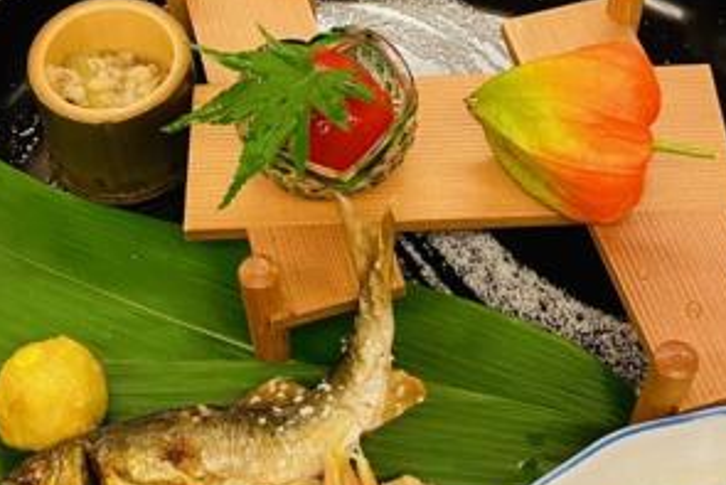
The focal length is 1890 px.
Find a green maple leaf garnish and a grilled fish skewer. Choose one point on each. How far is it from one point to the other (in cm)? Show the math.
Green maple leaf garnish: pixel (274, 102), depth ≈ 45.9 cm
Grilled fish skewer: pixel (227, 439), depth ≈ 45.2 cm
Offset across the image ≈ 8.2 cm
Depth offset = 45.9 - 45.2 = 0.7 cm
Straight-line distance = √(offset across the image² + depth offset²) = √(8.2² + 0.7²) = 8.2 cm
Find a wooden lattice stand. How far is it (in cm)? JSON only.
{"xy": [471, 190], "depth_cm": 48.8}
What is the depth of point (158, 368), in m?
0.48
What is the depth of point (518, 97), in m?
0.48
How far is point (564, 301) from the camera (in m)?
0.51
